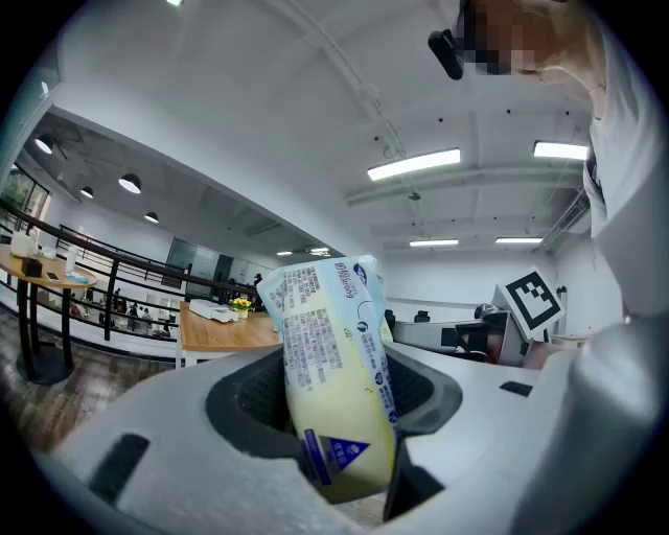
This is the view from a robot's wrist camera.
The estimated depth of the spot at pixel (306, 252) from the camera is 6.2 m.
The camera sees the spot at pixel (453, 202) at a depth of 2.9 m.
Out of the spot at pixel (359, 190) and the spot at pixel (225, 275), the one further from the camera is the spot at pixel (225, 275).
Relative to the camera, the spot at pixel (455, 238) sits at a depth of 3.3 m.
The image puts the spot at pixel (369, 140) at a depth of 2.2 m.
